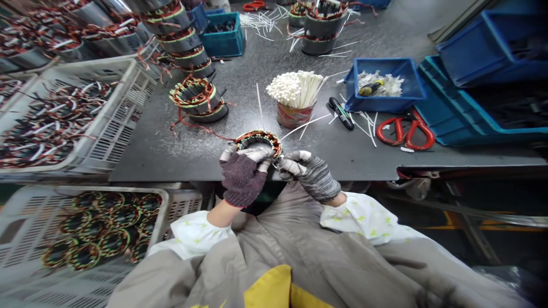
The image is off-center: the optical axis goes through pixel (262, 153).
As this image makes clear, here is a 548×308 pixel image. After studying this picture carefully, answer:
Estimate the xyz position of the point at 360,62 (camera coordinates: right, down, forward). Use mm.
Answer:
(280, -345, 386)

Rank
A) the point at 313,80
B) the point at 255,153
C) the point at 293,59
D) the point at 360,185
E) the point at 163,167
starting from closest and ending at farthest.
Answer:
1. the point at 255,153
2. the point at 313,80
3. the point at 163,167
4. the point at 293,59
5. the point at 360,185

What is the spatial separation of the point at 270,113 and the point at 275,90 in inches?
5.32

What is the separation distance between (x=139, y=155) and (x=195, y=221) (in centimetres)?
31.3

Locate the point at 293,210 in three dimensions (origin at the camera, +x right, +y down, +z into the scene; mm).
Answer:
(95, 229, 413)

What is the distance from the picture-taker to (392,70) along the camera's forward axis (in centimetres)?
40.0

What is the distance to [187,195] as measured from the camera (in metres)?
0.546

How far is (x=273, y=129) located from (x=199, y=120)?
0.228m

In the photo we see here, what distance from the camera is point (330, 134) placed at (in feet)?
1.178

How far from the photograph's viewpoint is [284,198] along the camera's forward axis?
0.486 metres

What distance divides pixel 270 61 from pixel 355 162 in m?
0.558

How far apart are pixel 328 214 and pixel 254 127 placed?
32.2 cm

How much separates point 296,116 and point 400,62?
0.387 meters

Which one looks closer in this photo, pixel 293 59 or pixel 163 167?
pixel 163 167

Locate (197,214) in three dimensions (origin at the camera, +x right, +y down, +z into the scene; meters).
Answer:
(-0.135, 0.167, 0.283)

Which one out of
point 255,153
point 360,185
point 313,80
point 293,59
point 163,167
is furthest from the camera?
point 360,185

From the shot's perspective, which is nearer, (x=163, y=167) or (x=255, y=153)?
(x=255, y=153)

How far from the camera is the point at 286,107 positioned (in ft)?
0.979

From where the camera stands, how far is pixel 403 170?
52.3cm

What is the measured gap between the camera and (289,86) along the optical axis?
24.9 cm

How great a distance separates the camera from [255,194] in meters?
0.244

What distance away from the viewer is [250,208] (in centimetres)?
53.0
